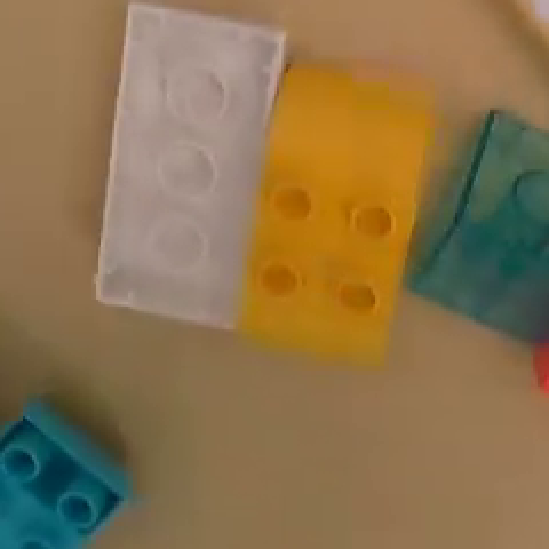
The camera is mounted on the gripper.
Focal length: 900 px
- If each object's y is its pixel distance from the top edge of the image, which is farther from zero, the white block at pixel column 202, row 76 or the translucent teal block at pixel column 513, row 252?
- The translucent teal block.
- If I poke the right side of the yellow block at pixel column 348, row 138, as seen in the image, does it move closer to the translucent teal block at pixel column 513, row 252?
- No.
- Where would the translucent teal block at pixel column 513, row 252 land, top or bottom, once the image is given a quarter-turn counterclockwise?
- Top.
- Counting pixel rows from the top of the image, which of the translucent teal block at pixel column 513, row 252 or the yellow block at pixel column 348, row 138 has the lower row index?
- The yellow block.
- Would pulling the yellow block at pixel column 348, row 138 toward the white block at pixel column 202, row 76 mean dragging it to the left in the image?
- Yes.
